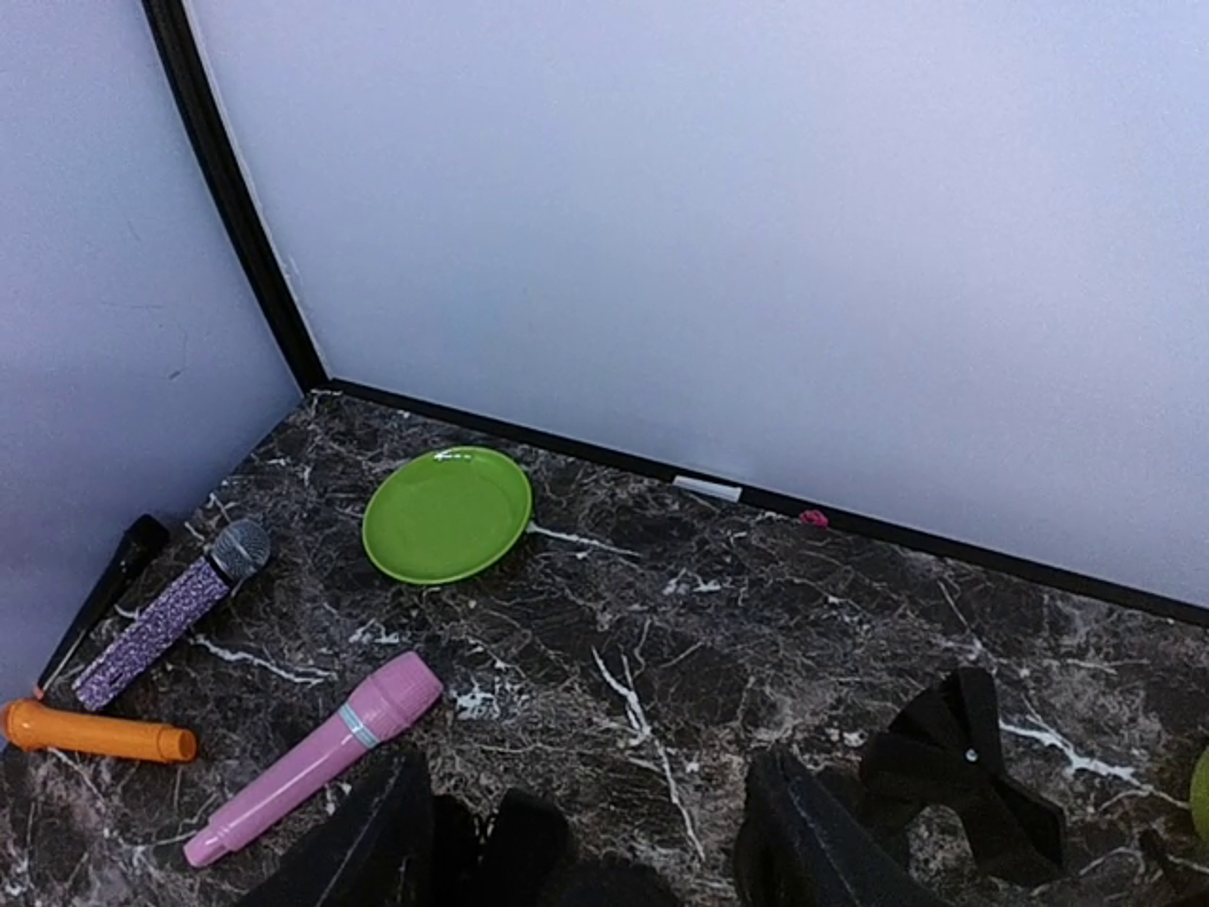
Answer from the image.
- If this photo were rotated 360 degrees, which side would the purple glittery microphone seen at (237, 556) be on, right or left?
= left
- If the image were rotated by two quarter turns, would the purple glittery microphone seen at (237, 556) sit on the right or left?
= right
